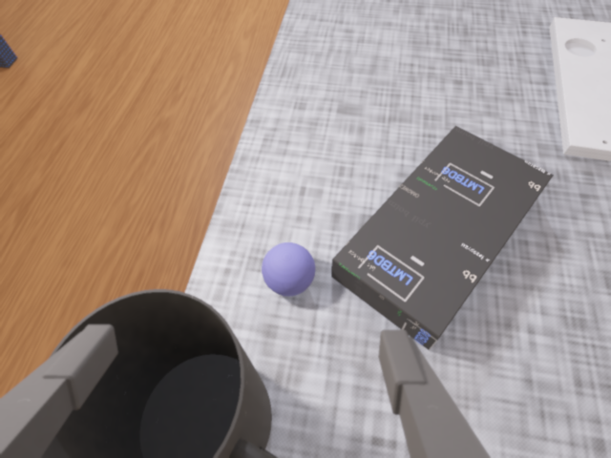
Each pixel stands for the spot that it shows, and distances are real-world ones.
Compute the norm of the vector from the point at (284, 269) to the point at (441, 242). About 11.6 centimetres.
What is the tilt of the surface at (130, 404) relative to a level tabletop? About 90°.
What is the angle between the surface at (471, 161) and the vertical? About 90°.
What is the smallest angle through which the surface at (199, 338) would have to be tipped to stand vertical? About 0°.
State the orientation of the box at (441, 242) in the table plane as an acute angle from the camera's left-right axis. About 49°.
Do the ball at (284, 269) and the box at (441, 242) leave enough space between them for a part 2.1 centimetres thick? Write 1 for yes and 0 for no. 0
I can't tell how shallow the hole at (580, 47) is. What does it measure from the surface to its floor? About 0.5 centimetres.
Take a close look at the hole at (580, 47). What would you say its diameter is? About 3.2 centimetres.
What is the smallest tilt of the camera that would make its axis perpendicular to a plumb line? About 58°.
